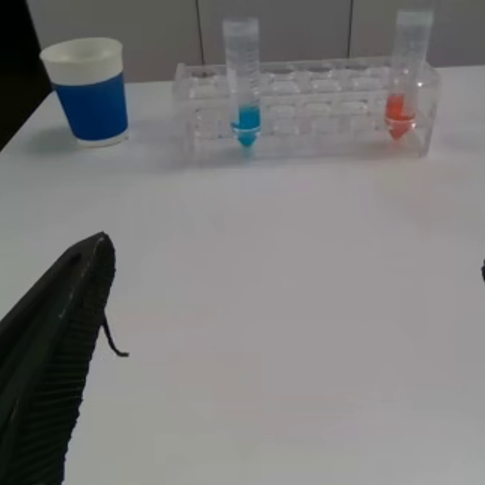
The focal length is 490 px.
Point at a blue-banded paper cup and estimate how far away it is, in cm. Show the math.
Pixel: (83, 61)
Opposite edges: (80, 40), (89, 145)
Span in the image = √((89 − 80)² + (145 − 40)²) = 105 px
Actual span ≈ 10.3 cm
Depth = focal length × actual span / span in the image = 490 × 10.3 / 105 = 48.1 cm
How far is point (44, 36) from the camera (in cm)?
117.5
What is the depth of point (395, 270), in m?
0.341
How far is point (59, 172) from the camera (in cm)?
47.1
